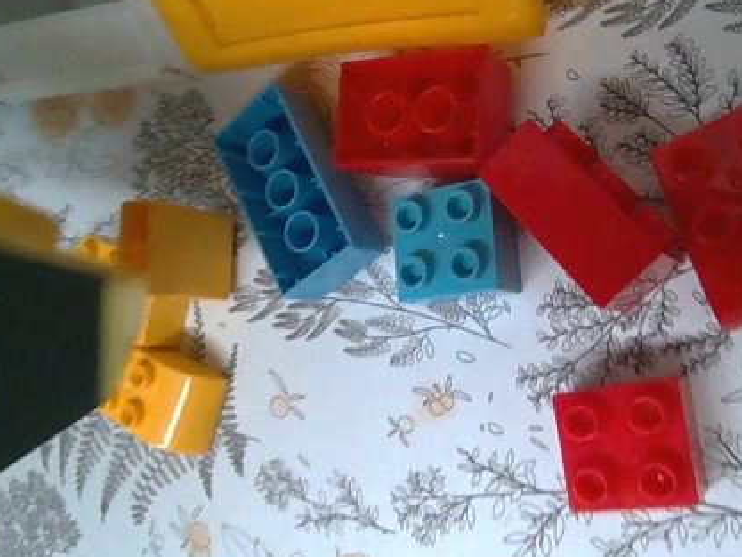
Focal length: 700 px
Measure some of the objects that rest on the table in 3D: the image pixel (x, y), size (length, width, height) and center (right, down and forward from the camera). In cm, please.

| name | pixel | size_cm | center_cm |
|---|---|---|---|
| blue toy brick | [312, 225] | [6.7, 3.6, 2.4] | [-2.2, -2.7, 23.5] |

